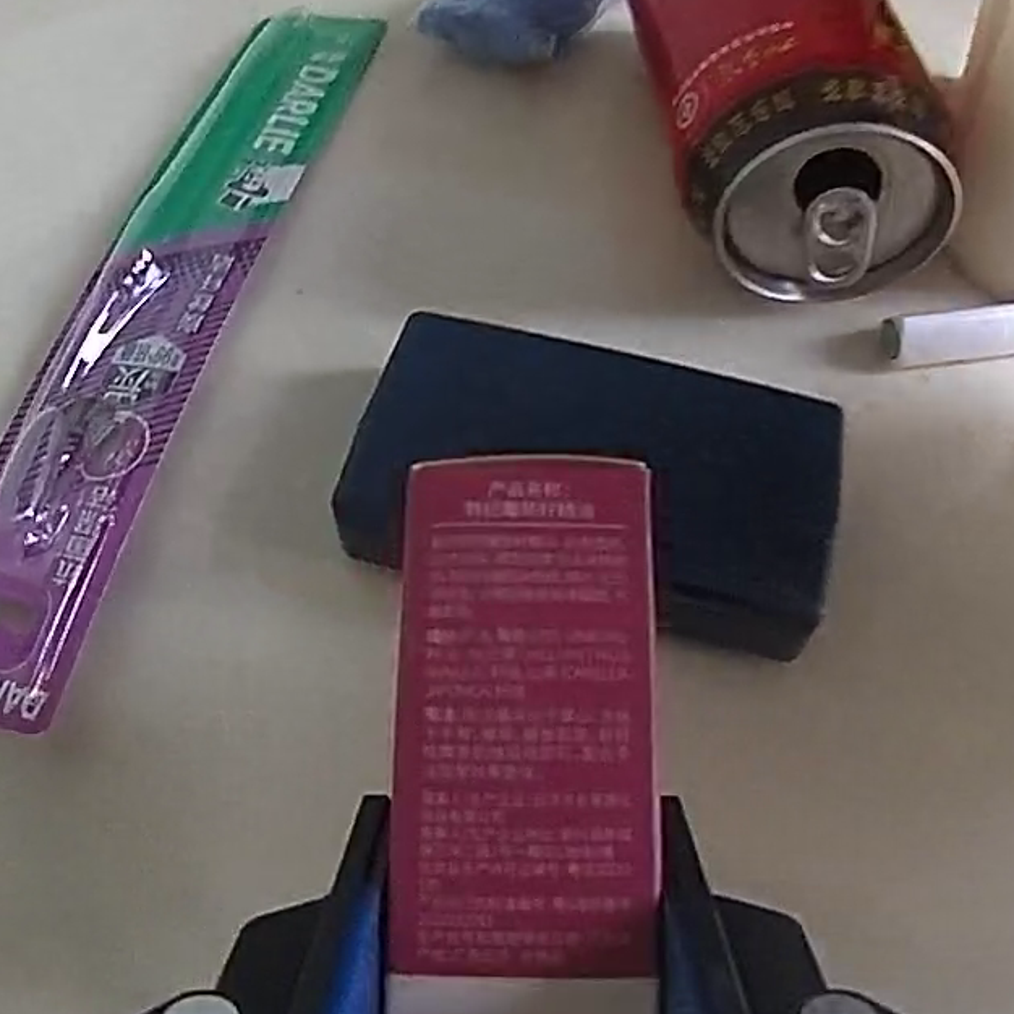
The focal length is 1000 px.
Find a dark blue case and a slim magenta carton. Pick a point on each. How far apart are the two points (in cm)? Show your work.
Dark blue case: pixel (613, 407), depth ≈ 18.1 cm
Slim magenta carton: pixel (528, 692), depth ≈ 10.4 cm
Difference in the image plane ≈ 4.8 cm
Depth difference = 18.1 - 10.4 = 7.7 cm
Straight-line distance = √(difference in the image plane² + depth difference²) = √(4.8² + 7.7²) = 9.1 cm
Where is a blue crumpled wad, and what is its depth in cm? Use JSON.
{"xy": [511, 10], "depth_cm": 22.9}
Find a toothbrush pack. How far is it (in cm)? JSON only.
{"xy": [162, 339], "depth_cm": 20.3}
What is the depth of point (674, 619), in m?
0.17
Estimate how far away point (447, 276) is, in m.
0.22
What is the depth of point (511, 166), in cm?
23.2
